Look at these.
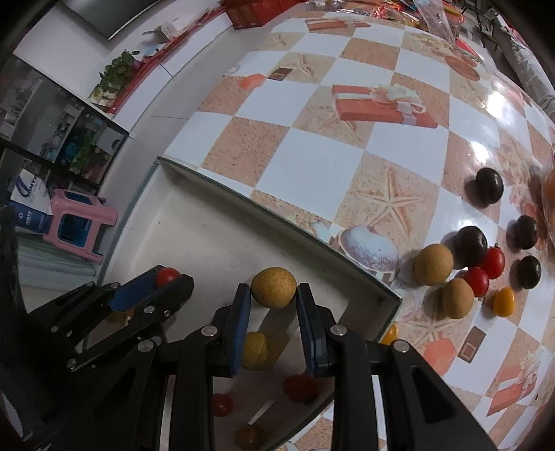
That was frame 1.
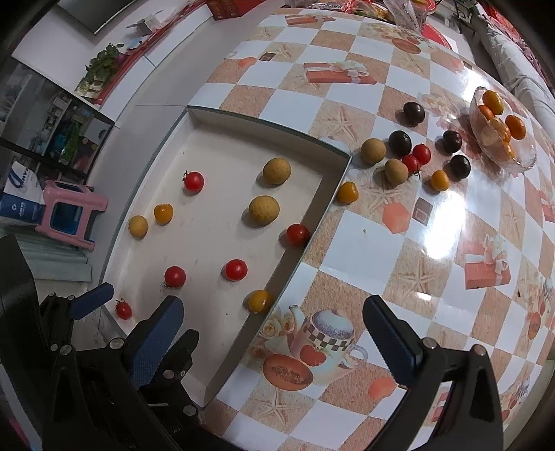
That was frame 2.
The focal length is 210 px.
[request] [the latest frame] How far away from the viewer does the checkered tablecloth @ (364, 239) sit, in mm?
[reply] approx. 188 millimeters
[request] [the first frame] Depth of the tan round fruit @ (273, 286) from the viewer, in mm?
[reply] approx. 113 millimeters
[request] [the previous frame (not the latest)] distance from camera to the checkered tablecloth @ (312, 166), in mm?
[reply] approx. 154 millimeters
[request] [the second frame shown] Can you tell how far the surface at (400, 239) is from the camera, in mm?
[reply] approx. 179 millimeters
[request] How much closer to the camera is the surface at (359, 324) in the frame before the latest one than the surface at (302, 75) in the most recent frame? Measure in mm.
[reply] 110 millimeters
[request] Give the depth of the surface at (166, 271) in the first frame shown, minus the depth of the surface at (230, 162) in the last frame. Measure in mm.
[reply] -81 millimeters
